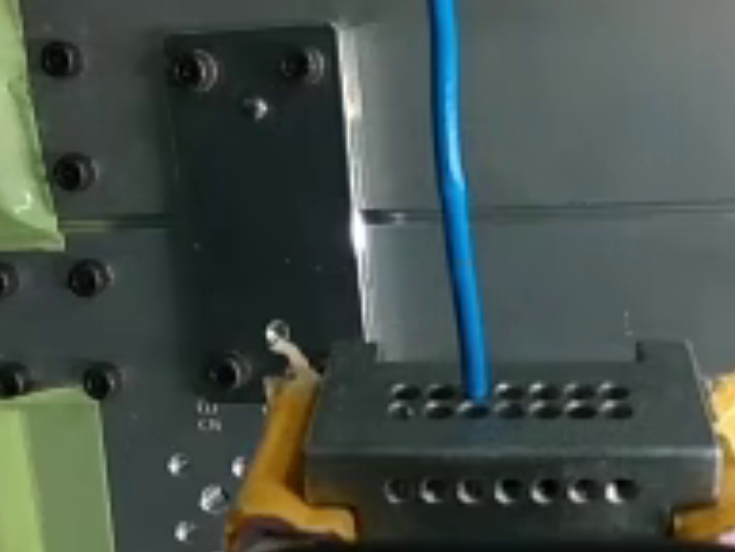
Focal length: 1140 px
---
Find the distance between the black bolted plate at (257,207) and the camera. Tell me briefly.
Roughly 0.306 m.
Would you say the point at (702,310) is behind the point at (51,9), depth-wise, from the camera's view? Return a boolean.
False
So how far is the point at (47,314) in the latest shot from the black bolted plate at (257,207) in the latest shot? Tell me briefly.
Around 0.077 m, point to point.
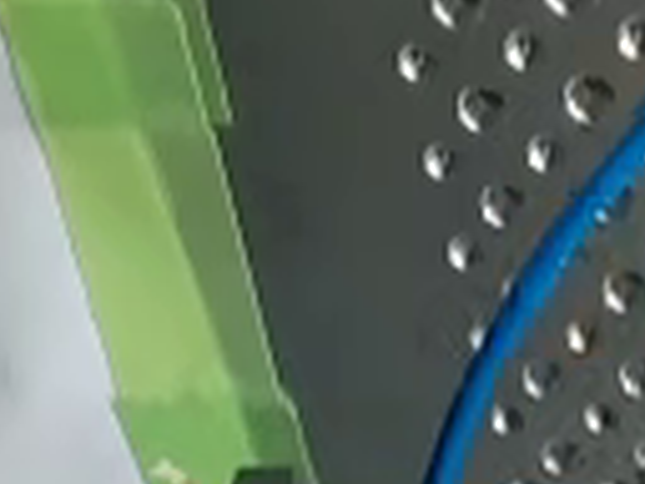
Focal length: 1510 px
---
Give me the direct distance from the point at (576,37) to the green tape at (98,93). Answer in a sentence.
It comes to 0.097 m.
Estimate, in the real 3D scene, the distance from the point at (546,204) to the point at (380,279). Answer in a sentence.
My estimate is 0.041 m.
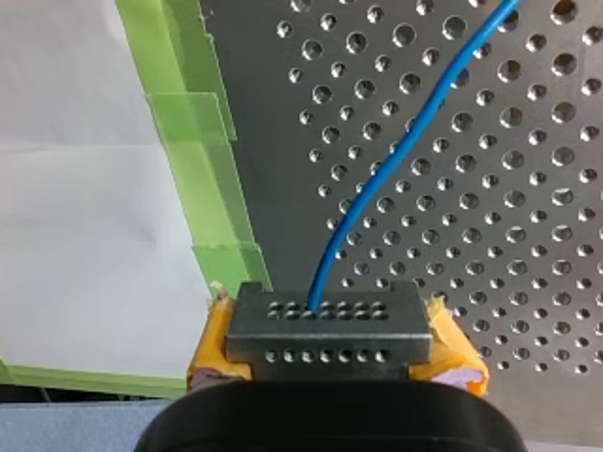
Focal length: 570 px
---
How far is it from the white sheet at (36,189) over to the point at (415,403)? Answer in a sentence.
My estimate is 0.342 m.
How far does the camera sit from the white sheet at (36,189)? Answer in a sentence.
The white sheet at (36,189) sits about 0.371 m away.
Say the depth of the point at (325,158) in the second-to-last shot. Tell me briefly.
Estimated at 0.295 m.
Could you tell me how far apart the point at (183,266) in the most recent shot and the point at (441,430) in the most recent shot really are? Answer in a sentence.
I'd say 0.291 m.
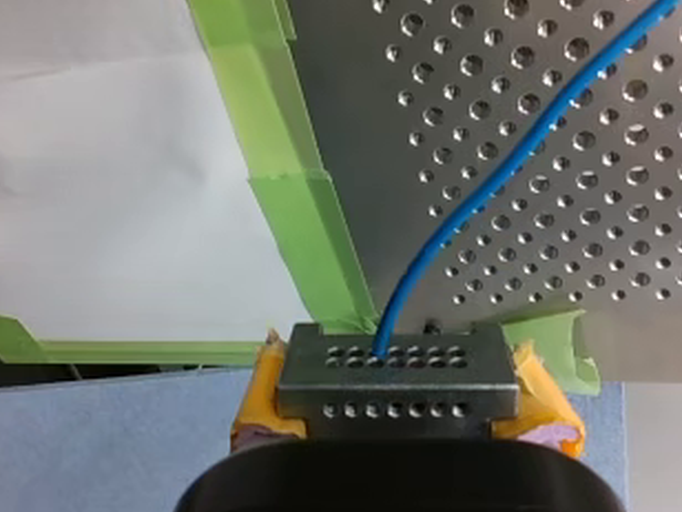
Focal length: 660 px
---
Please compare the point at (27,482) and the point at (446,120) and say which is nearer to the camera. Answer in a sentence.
That would be the point at (446,120).
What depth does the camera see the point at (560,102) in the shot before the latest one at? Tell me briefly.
About 0.234 m from the camera.
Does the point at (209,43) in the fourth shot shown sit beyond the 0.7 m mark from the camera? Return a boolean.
False
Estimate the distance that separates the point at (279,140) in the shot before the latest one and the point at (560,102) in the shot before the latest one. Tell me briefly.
Straight line: 0.128 m.
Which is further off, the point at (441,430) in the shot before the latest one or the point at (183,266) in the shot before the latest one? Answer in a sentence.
The point at (183,266) in the shot before the latest one is further.
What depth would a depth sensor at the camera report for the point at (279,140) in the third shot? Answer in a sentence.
It's roughly 0.284 m from the lens.
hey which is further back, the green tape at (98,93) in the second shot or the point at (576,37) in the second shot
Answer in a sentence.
It would be the green tape at (98,93) in the second shot.
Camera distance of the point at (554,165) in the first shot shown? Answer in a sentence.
That's 0.278 m.
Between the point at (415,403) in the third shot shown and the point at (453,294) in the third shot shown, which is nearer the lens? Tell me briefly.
The point at (415,403) in the third shot shown.
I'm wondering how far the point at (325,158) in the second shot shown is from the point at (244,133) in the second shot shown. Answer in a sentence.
The distance is about 0.017 m.
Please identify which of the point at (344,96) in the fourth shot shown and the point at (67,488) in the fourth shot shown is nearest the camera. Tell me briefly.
The point at (344,96) in the fourth shot shown.
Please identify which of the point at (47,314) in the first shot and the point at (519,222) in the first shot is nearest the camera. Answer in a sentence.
I'd say the point at (519,222) in the first shot.
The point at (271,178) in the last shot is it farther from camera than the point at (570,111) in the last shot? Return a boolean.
True
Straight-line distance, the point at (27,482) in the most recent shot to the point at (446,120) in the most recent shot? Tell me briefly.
Around 0.461 m, point to point.
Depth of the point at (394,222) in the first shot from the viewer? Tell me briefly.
Looks like 0.298 m.
